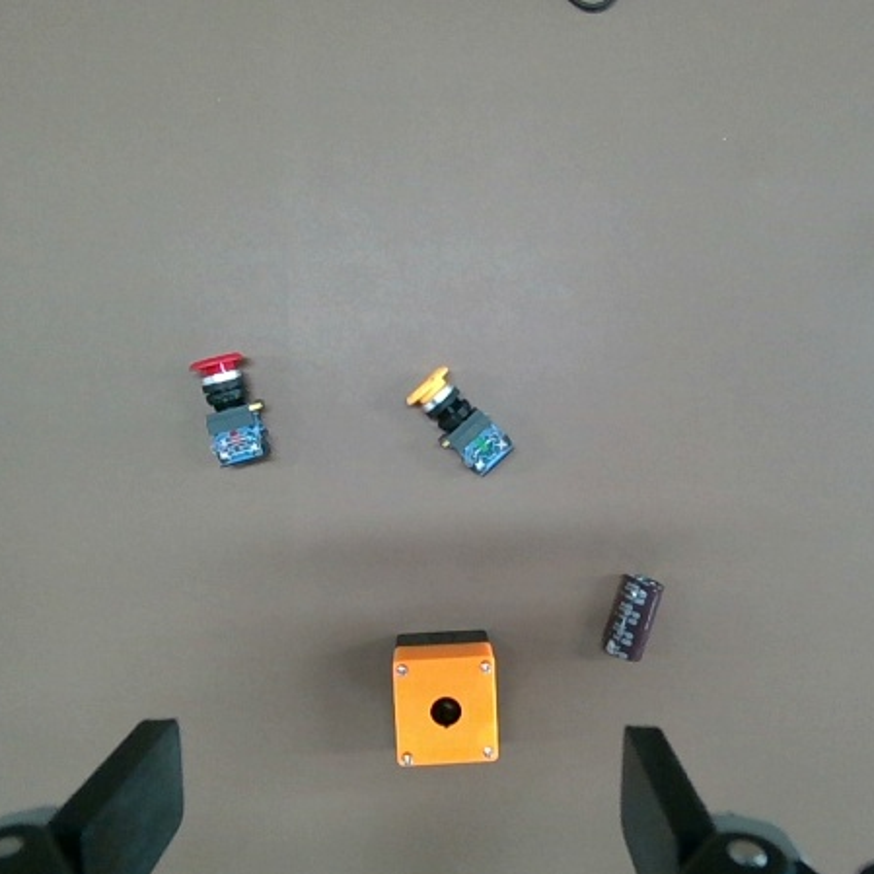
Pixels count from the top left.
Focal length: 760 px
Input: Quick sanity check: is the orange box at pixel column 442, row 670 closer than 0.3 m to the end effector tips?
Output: nope
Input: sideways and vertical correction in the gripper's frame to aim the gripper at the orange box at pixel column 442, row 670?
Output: right by 0.003 m; down by 0.123 m
